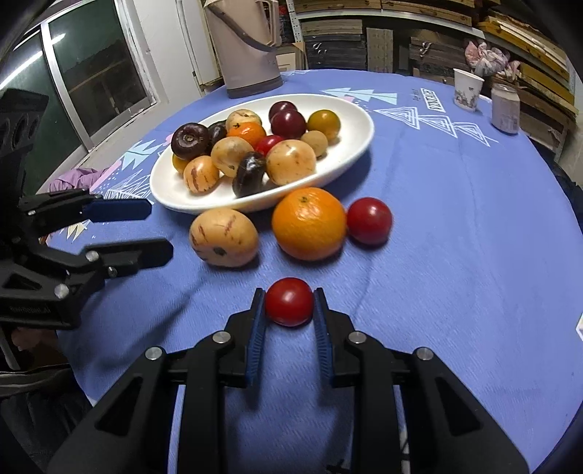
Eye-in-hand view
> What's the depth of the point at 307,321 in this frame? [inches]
4.9
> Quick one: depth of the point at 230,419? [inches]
3.6
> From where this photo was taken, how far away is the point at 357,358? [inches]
2.7
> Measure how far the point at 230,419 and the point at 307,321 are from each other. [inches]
2.9
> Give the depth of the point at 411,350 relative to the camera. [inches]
3.9
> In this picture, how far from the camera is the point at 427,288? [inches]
4.7
